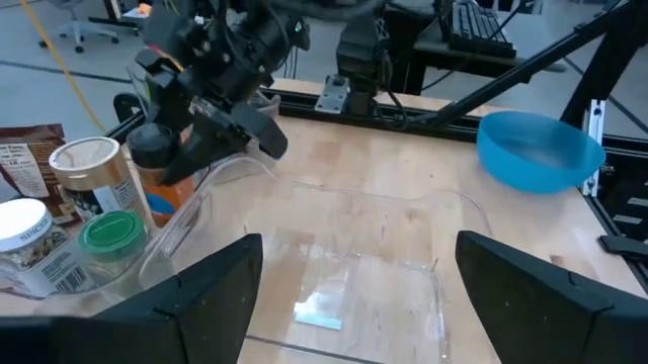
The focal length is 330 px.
Input: Advance the TCP 90 millimetres along its approach direction: would it remain short of the cork lid near [88, 152]? (yes/no)
Output: yes
Input: Could you tell me how far to the left or right the spice jar near [44, 268] is from the fingers?
Output: 236 millimetres left
Input: Say whether I should move up or down, in my camera's view, to point at the spice jar near [44, 268].
Output: down
Input: Is the spice jar near [44, 268] still farther away than 200 millimetres along the line the tool tip is pointing? (yes/no)
Output: no
